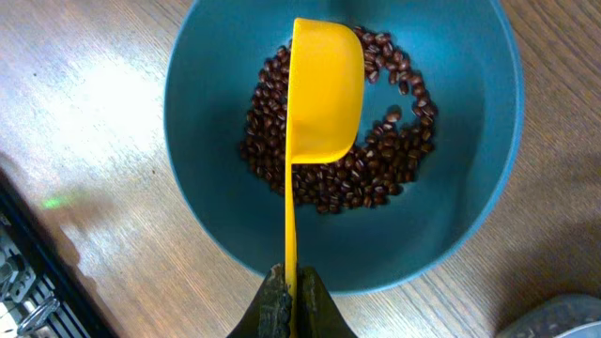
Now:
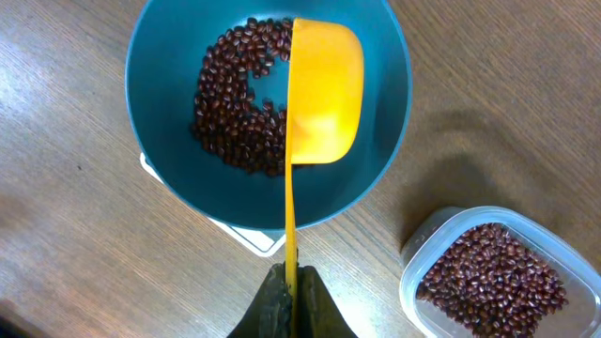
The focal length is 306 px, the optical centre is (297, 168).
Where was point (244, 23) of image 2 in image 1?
hidden
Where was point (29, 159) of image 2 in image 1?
[119, 158]
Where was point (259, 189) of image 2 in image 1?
[304, 226]
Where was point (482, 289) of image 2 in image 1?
out of view
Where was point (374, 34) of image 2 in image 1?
[474, 39]
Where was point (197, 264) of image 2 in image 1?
[243, 289]
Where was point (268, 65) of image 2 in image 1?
hidden
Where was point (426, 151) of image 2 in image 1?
[552, 208]
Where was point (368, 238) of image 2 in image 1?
[447, 310]
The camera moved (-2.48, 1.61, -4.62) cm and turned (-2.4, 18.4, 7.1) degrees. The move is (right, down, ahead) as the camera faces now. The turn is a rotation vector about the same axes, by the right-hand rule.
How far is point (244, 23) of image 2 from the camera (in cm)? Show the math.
Match in image 1: hidden, so can't triangulate
Depth by eye ~ 22.8 cm
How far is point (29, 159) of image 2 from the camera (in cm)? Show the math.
Match in image 1: (119, 158)
Lens distortion: small
With the camera's turn undone = (119, 158) rotated by (2.4, -18.4, -7.1) degrees = (-51, 176)
Disparity in x = -51 - 29 = -80 px
Pixels from centre = -51 - 297 = -348 px
Depth = (focal length * move right - pixels from centre * move ahead) / disparity = (306 * (-2.48) - (-348) * (-4.62)) / (-80) = (-758.88 - 1607.76) / (-80) = -2366.64 / (-80) = 29.6 cm
